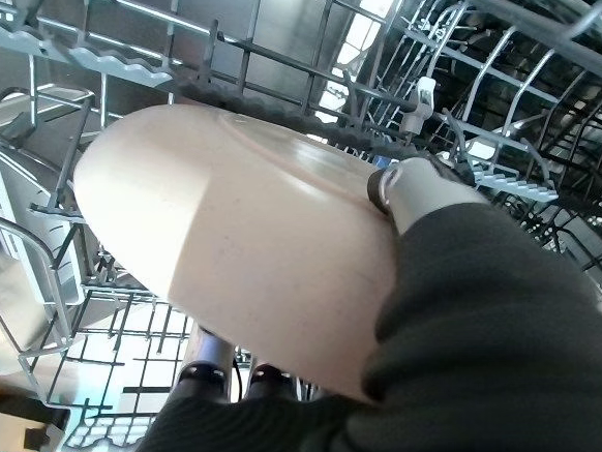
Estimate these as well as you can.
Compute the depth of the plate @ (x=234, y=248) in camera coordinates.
8.7 cm
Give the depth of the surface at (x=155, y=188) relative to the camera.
9.4 cm
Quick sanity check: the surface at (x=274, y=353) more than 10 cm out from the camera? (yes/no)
no
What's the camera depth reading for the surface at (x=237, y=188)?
9.2 cm
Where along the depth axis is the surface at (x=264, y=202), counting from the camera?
9.0 cm
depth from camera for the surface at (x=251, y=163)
9.6 cm
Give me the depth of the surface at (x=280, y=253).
8.5 cm
